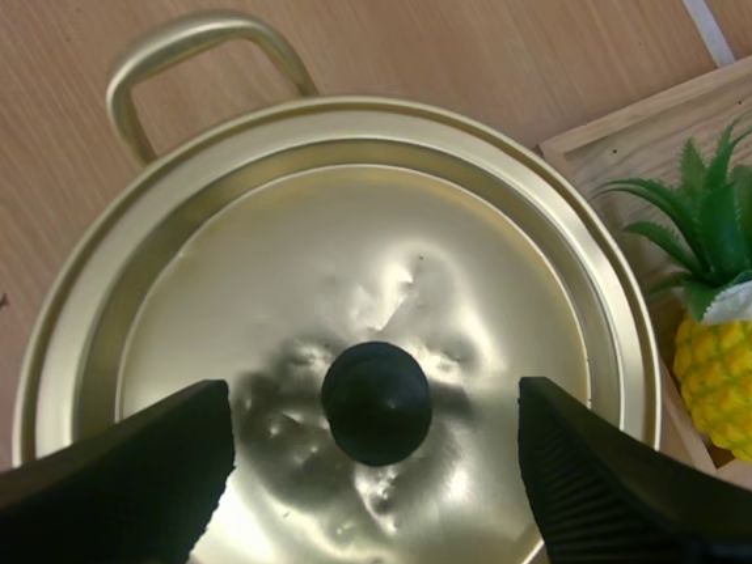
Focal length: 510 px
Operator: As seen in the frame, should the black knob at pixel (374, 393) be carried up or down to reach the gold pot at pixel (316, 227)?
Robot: up
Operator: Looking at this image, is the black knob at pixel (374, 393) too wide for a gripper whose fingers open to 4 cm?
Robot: no
